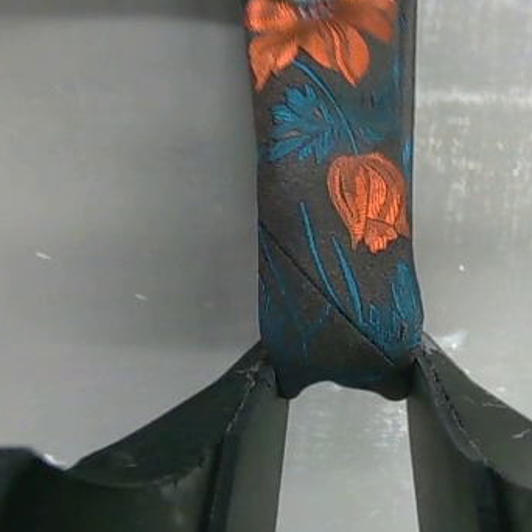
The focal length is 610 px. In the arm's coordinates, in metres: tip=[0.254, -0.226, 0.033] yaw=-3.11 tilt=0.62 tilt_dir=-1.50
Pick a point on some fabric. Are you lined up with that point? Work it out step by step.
Fabric: pixel (332, 59)
Where the gripper would land if lowered vertically: (346, 348)
Error right in the picture ≈ -0.002 m
Error up in the picture ≈ 0.066 m
Picture right, in the arm's axes = (cos(yaw), sin(yaw)) = (cos(-3.11), sin(-3.11)) = (-1.000, -0.032)
Picture up, in the arm's axes = (-sin(yaw), cos(yaw)) = (0.032, -1.000)
Move = error right × picture right + error up × picture up = -0.002 × (-1.000, -0.032) + 0.066 × (0.032, -1.000) = (0.004, -0.066) m
Target = tip + move = (0.254, -0.226) + (0.004, -0.066) = (0.258, -0.292) m
Length of the move = √(0.004² + (-0.066)²) = 0.066 m
Lined up (within 0.02 m)? 0.066 ≥ 0.02, so no
